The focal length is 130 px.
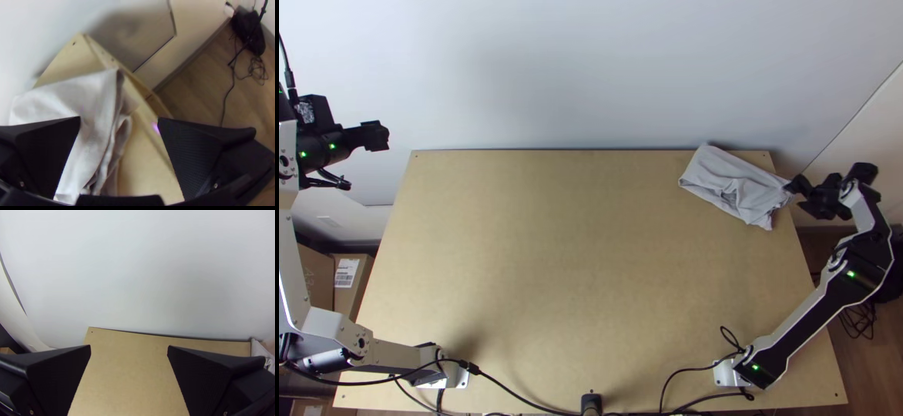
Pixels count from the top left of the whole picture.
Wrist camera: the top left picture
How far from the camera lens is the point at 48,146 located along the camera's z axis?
0.197 feet

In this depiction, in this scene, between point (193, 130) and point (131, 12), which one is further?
point (131, 12)

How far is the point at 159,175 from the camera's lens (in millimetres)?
128

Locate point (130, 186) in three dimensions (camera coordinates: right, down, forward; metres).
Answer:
(-0.005, 0.103, 0.136)

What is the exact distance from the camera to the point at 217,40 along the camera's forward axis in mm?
909

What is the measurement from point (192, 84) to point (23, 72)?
1.010 m

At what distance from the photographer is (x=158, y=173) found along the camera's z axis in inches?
5.05

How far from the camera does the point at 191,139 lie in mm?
70

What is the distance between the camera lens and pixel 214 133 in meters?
0.056

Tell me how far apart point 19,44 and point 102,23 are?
209mm

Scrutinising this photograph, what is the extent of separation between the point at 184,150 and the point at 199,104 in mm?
941

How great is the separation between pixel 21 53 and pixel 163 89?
0.931 metres

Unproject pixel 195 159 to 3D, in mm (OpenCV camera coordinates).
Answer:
(34, 33, 66)

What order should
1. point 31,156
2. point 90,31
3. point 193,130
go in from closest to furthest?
1. point 31,156
2. point 193,130
3. point 90,31

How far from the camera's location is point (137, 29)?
1.177 feet

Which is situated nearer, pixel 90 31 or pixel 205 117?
pixel 90 31

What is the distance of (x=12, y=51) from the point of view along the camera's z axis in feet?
0.558

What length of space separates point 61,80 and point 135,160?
0.578 feet

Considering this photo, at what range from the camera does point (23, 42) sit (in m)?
0.176

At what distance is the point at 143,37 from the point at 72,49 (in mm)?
271

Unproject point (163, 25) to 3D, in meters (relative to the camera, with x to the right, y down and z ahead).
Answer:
(0.103, -0.273, 0.406)

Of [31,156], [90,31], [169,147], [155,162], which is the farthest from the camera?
[90,31]

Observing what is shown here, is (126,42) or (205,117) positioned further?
(205,117)
